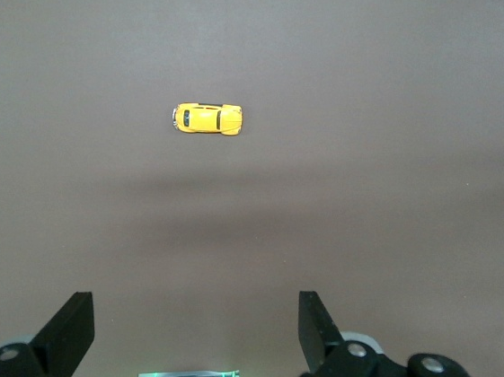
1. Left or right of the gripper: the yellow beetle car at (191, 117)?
Easy: left.
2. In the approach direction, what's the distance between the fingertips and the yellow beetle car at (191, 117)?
383 millimeters in the pointing direction.
